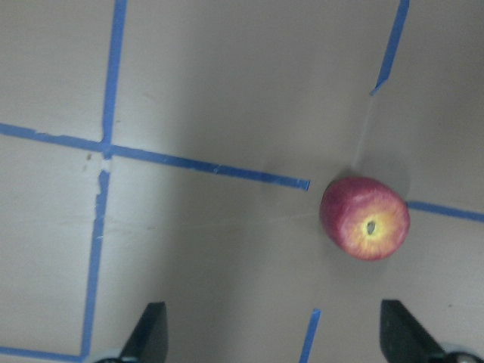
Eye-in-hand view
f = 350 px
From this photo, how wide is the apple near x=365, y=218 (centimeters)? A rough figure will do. Maybe 8 cm.
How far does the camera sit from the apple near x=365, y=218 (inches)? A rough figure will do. The depth is 12 in.
